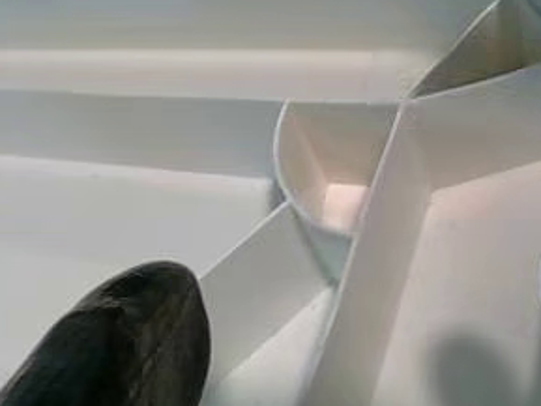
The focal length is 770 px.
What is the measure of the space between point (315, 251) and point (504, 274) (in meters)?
0.044

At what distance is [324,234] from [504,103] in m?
0.052

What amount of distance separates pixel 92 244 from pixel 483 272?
0.111m

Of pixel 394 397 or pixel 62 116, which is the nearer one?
pixel 394 397

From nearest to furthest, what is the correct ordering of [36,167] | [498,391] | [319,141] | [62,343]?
[62,343]
[498,391]
[319,141]
[36,167]

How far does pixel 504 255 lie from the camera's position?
16.8 cm

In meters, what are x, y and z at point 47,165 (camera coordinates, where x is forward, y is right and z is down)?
(0.243, -0.070, -0.012)

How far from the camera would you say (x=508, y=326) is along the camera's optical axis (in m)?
0.158

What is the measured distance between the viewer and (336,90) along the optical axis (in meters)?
0.216

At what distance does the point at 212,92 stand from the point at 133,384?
6.63 inches

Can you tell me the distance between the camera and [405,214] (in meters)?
0.176

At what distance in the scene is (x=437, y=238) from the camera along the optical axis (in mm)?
177

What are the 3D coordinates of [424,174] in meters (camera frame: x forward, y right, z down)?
(0.181, 0.037, -0.007)

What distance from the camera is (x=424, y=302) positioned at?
0.170 metres

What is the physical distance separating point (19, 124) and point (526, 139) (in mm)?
154

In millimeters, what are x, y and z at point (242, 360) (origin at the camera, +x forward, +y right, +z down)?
(177, -6, 37)

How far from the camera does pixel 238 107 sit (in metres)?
0.199

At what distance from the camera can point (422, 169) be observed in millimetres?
181

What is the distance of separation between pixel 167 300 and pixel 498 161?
0.112 m

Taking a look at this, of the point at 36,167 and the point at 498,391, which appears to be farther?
the point at 36,167

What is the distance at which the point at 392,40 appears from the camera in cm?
21.2

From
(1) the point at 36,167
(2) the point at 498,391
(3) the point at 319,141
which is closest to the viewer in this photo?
(2) the point at 498,391
